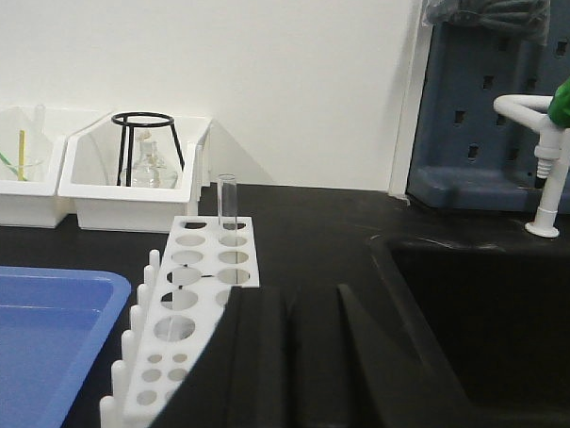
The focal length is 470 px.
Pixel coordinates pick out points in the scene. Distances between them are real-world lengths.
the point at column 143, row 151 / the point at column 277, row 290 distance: 57.2 centimeters
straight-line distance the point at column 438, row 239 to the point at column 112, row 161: 48.5 centimeters
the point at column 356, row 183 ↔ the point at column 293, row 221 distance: 19.1 centimeters
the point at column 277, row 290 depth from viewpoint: 10.7 centimeters
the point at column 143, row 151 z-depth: 63.6 centimeters
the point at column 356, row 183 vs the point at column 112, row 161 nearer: The point at column 112, row 161
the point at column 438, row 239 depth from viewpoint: 64.2 centimeters
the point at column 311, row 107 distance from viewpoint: 75.7 centimeters
